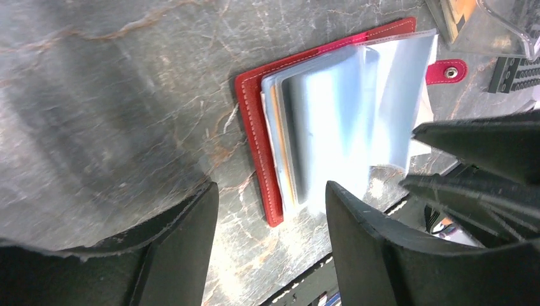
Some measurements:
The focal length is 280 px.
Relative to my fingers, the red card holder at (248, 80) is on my left.
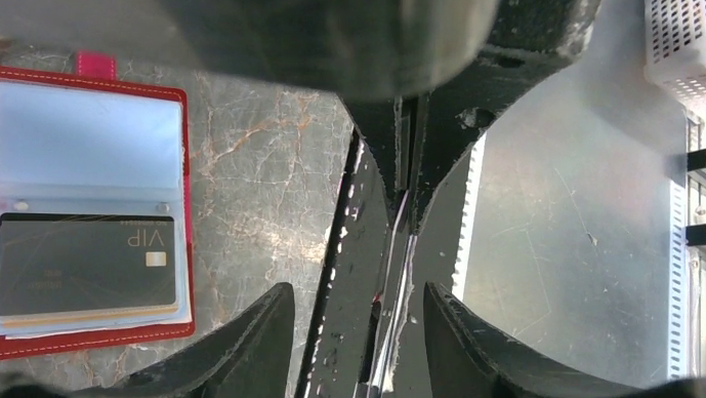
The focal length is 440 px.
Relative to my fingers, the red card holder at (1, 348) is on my left.
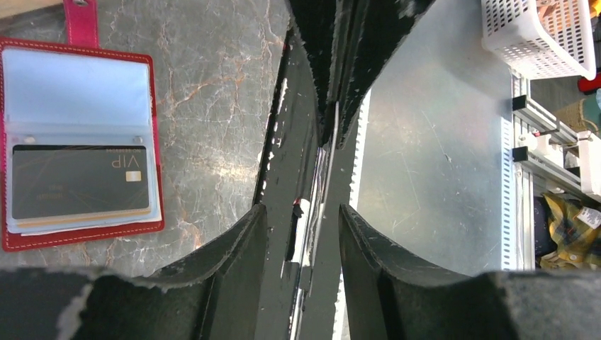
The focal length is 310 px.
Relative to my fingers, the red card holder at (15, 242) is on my left.
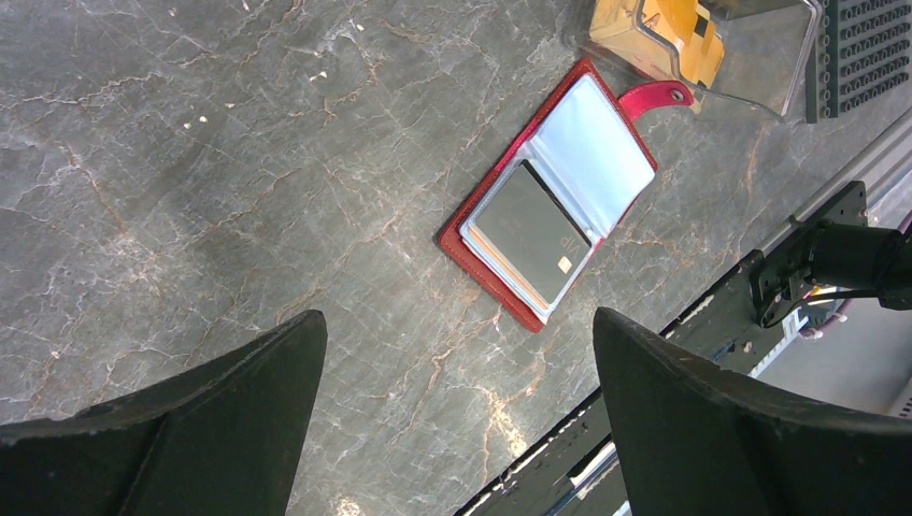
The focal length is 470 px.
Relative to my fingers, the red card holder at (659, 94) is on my right.
